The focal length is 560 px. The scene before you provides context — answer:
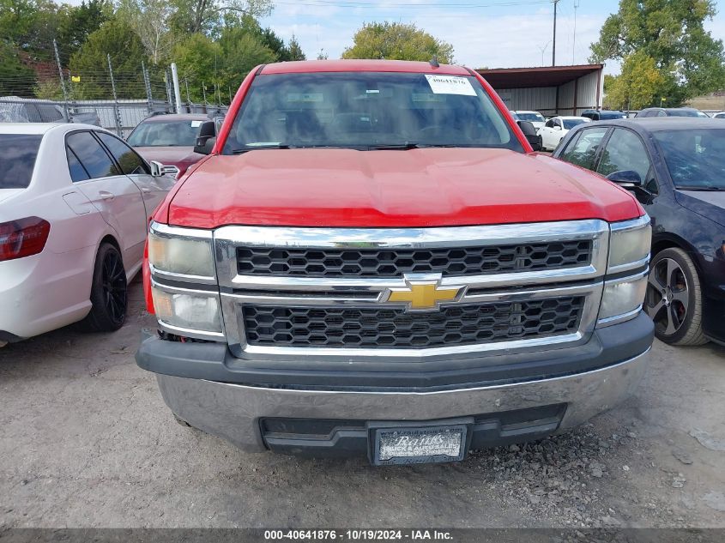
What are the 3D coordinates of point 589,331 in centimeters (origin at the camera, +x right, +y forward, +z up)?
(92, 228, -24)

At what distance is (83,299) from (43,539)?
2.05 metres

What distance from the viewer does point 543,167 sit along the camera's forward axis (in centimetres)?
275

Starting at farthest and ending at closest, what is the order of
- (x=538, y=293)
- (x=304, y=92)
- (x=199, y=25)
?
(x=199, y=25), (x=304, y=92), (x=538, y=293)

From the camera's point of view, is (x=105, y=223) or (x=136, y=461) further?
(x=105, y=223)

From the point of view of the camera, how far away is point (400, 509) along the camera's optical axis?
2504mm

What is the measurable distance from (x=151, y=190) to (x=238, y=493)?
3860mm

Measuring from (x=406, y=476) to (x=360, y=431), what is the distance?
0.73 metres

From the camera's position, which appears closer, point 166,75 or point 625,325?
point 625,325

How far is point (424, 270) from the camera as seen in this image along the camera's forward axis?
207cm

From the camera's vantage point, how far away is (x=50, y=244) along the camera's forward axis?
3654mm

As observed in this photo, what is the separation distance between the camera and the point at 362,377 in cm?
205

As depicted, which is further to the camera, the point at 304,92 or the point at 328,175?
the point at 304,92

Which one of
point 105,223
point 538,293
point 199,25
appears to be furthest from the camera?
point 199,25

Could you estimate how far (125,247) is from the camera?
15.9ft

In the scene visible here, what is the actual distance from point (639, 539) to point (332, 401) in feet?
4.65

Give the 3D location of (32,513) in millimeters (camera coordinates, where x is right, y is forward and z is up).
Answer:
(-1459, 2480, -1068)

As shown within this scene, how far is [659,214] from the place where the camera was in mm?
4309

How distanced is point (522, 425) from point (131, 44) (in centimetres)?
5682

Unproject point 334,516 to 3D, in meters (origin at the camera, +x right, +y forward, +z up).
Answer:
(-0.12, 2.46, -1.08)

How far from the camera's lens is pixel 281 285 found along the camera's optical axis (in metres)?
2.05

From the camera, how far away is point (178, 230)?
210 centimetres

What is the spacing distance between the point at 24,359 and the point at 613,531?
3945mm
